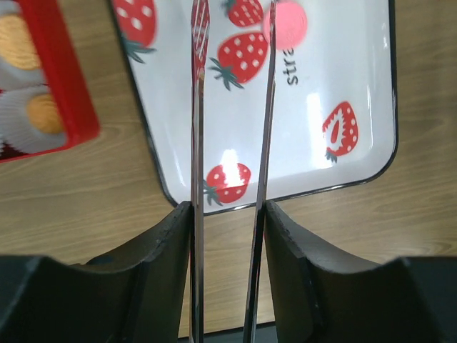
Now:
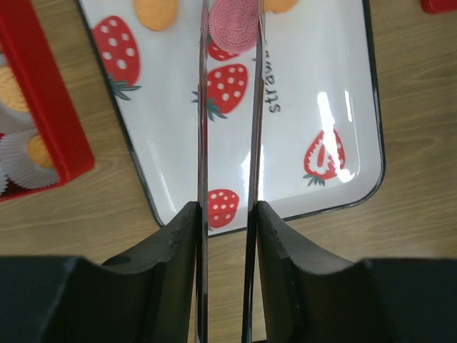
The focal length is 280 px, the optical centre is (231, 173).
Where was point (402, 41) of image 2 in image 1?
[421, 19]
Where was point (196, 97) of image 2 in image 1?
[213, 64]
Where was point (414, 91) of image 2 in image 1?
[428, 71]
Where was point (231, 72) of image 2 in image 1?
[251, 40]
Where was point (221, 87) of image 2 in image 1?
[240, 55]
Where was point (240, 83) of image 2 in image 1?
[260, 52]
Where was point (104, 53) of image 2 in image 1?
[119, 9]
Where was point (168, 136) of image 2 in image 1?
[181, 104]
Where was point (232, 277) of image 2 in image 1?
[238, 256]
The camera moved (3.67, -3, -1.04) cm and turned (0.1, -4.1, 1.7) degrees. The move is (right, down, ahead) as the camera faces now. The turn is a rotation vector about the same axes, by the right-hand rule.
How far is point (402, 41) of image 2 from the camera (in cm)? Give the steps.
Match in image 1: (421, 19)
Lens distortion: small
With the camera's turn undone = (421, 19) rotated by (-0.1, 4.1, -1.7) degrees = (447, 5)
Parallax in x = 447 - 402 = 45 px
Pixels from centre = 447 - 231 = 216 px
Depth = (focal length × move right - pixels from centre × move ahead) / parallax = (280 × 3.67 - 216 × (-1.04)) / 45 = (1027.6 - (-224.64)) / 45 = 1252.24 / 45 = 27.8 cm
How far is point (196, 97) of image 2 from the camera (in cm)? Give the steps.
Match in image 1: (213, 64)
Lens distortion: small
With the camera's turn undone = (213, 64) rotated by (-0.1, 4.1, -1.7) degrees = (230, 65)
Parallax in x = 230 - 196 = 34 px
Pixels from centre = 230 - 231 = -1 px
Depth = (focal length × move right - pixels from centre × move ahead) / parallax = (280 × 3.67 - (-1) × (-1.04)) / 34 = (1027.6 - 1.04) / 34 = 1026.56 / 34 = 30.2 cm
